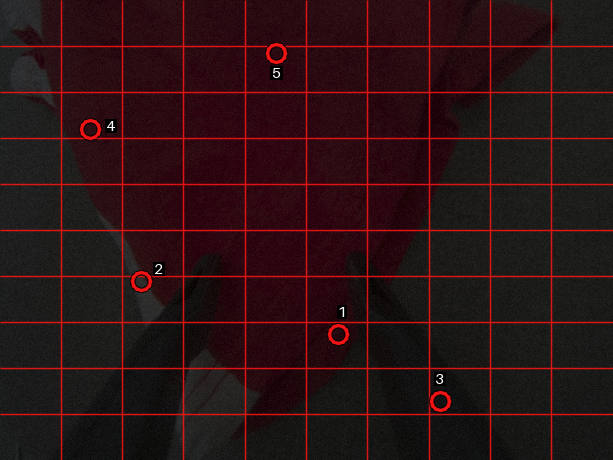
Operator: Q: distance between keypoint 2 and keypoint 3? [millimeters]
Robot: ~102 millimetres
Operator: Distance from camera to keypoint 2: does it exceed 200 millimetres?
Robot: no
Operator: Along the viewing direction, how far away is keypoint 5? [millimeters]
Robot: Around 121 millimetres.
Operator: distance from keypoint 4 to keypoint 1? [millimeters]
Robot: 128 millimetres
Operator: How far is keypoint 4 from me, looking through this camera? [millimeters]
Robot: 125 millimetres, roughly.
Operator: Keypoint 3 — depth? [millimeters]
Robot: Its depth is about 60 millimetres.
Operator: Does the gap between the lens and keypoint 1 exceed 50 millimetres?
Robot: yes
